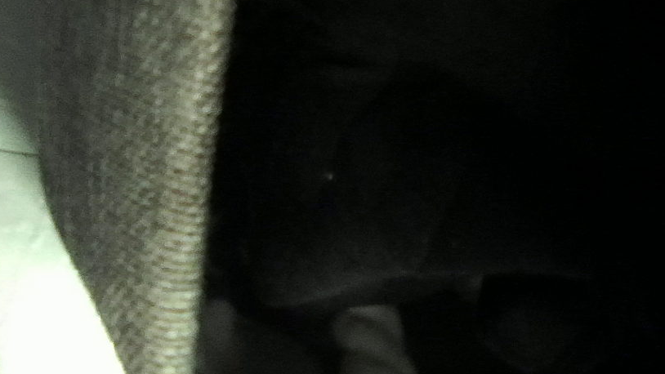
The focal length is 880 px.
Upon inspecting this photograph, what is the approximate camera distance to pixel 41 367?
23.7 centimetres

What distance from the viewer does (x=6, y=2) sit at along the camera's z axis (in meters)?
0.217

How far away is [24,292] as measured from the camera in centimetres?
23.2

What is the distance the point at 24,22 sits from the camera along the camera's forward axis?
219 mm

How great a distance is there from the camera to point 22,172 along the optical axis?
227mm

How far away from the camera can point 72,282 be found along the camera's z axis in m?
0.236
